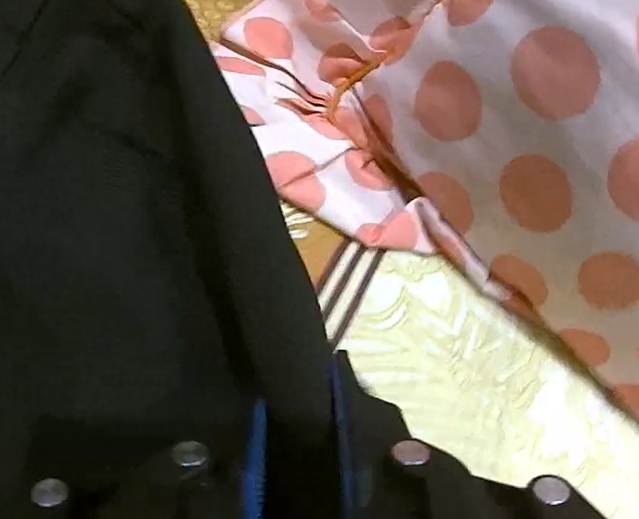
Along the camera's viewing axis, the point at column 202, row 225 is 14.0 centimeters out.
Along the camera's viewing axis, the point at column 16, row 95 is 14.1 centimeters out.
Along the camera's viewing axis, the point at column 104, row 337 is 12.1 centimeters out.
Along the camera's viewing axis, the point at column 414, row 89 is 16.0 centimeters out.
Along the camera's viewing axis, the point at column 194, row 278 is 13.5 centimeters out.
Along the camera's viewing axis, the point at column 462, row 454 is 15.0 centimeters out.
